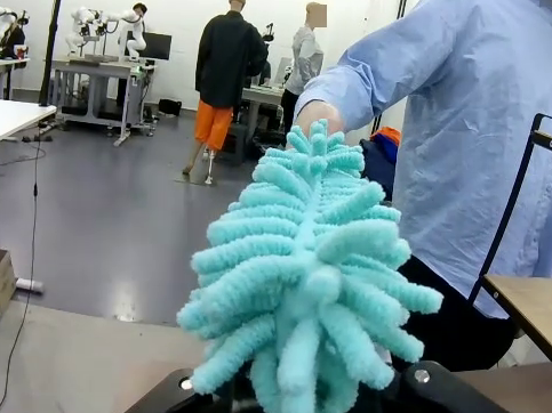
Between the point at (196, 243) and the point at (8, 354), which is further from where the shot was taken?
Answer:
Probably the point at (196, 243).
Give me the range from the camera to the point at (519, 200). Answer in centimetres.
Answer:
Approximately 60 cm.
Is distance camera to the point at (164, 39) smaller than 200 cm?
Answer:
no
